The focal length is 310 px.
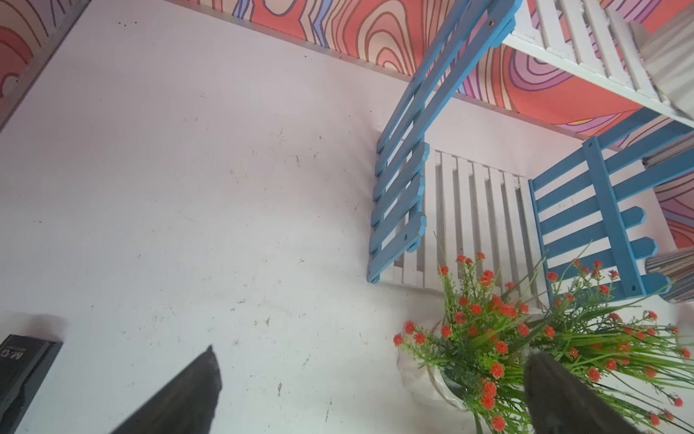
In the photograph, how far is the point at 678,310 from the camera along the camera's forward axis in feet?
1.76

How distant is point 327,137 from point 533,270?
0.37 metres

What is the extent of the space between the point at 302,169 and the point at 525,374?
1.228 ft

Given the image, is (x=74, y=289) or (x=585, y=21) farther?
(x=74, y=289)

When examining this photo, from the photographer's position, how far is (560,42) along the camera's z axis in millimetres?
215

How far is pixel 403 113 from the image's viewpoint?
1.305 feet

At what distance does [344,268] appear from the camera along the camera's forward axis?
1.316 ft

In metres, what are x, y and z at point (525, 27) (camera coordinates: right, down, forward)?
(0.132, -0.130, 0.210)

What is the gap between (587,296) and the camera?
0.34m

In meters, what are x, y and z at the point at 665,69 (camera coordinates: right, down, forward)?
(0.265, -0.115, 0.231)

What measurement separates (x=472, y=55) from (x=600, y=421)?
232 mm

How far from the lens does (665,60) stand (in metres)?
0.23

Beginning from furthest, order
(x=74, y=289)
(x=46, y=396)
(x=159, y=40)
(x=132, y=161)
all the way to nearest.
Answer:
(x=159, y=40), (x=132, y=161), (x=74, y=289), (x=46, y=396)

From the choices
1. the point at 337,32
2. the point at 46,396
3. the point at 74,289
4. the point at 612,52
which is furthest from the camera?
the point at 337,32

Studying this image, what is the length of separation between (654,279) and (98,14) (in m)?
0.76

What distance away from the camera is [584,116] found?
644 millimetres

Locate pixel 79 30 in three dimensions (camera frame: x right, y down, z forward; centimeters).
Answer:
(-34.7, -22.9, 41.6)

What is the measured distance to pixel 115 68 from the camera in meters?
0.41

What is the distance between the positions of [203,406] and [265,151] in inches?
14.45

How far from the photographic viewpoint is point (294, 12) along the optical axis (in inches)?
19.74

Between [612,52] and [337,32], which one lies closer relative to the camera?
[612,52]

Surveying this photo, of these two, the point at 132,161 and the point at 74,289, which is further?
the point at 132,161

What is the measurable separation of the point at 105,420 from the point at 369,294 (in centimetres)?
26.9
